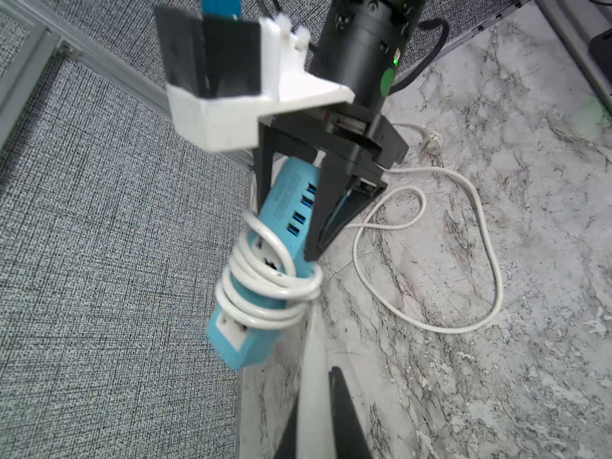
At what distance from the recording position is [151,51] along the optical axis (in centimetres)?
54.9

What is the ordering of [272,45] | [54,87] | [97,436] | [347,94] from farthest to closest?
[54,87] > [97,436] > [347,94] > [272,45]

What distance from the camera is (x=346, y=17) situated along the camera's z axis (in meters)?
0.159

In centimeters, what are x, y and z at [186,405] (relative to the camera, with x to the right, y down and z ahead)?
(-23.6, 32.6, 51.3)

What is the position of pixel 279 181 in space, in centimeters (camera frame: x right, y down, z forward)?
(-1.8, -3.1, 18.2)

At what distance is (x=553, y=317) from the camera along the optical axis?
0.958 feet

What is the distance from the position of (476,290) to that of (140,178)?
2.149ft

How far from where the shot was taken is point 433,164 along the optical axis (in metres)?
0.441

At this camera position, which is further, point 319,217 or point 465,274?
point 465,274

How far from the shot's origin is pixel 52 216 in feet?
1.448

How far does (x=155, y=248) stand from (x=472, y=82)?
2.218 ft

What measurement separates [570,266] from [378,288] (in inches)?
9.68

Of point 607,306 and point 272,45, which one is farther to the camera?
point 607,306

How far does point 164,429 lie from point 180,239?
1.130ft

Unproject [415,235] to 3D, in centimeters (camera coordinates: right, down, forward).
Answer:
(18.4, 1.0, 42.3)

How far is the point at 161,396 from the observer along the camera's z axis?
1.602 feet

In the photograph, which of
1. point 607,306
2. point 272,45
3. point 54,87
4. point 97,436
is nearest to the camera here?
point 272,45

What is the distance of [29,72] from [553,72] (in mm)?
819

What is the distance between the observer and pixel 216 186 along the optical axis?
0.711 meters

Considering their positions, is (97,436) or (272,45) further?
(97,436)

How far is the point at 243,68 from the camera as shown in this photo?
0.104m

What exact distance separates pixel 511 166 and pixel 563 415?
29.7 cm

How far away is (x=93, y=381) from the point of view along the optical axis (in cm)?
42.6
